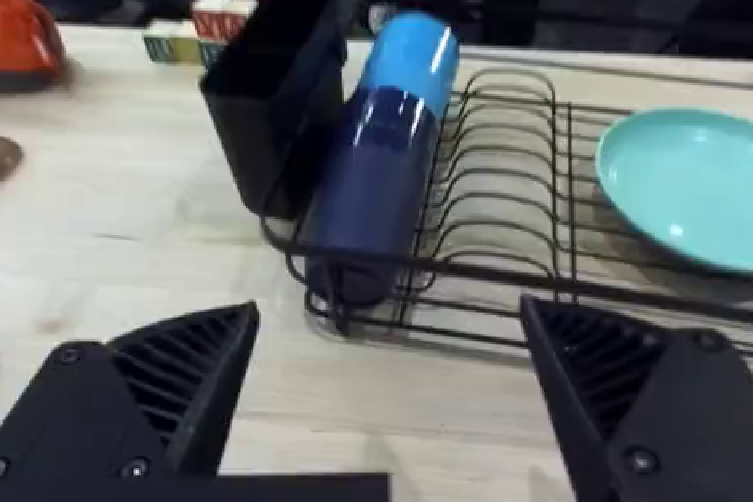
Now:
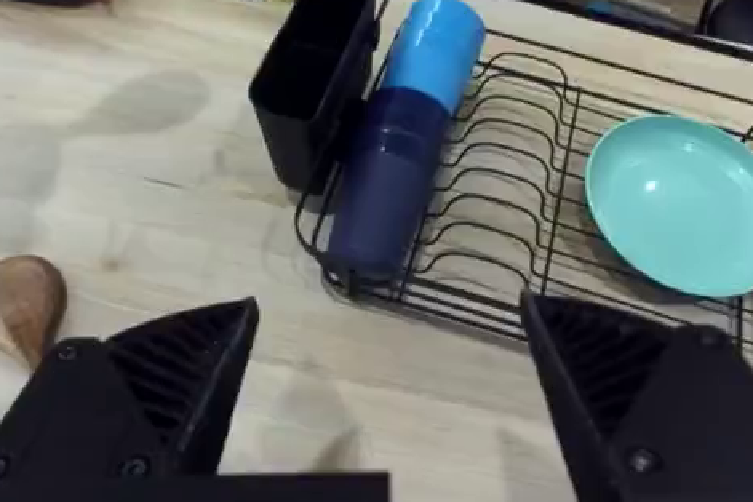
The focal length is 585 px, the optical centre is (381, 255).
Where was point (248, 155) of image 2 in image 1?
[214, 201]
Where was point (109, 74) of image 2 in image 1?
[63, 144]
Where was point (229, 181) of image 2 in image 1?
[192, 227]
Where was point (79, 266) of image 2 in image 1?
[8, 330]
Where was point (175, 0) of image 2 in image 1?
[138, 80]
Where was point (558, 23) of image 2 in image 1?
[532, 56]
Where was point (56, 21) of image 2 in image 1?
[11, 106]
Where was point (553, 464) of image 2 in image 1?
out of view
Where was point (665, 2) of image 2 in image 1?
hidden
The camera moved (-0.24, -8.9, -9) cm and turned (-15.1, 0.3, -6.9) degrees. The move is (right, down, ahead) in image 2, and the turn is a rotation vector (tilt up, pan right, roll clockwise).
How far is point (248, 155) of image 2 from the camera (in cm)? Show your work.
Same point in image 1: (214, 201)
Lens distortion: small
Without the rotation = (214, 201) rotated by (15.1, -0.3, 6.9) degrees = (217, 16)
Parallax in y = 16 - 155 = -139 px
Pixels from centre = 16 - 255 = -239 px
Depth = (focal length * move down - pixels from centre * move ahead) / parallax = (585 * (-8.9) - (-239) * (-9)) / (-139) = (-5206.5 - 2151) / (-139) = -7357.5 / (-139) = 52.9 cm
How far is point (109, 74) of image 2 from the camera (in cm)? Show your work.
Same point in image 1: (63, 144)
Lens distortion: small
Without the rotation = (63, 144) rotated by (15.1, -0.3, 6.9) degrees = (54, -72)
Parallax in y = -72 - 74 = -146 px
Pixels from centre = -72 - 255 = -327 px
Depth = (focal length * move down - pixels from centre * move ahead) / parallax = (585 * (-8.9) - (-327) * (-9)) / (-146) = (-5206.5 - 2943) / (-146) = -8149.5 / (-146) = 55.8 cm
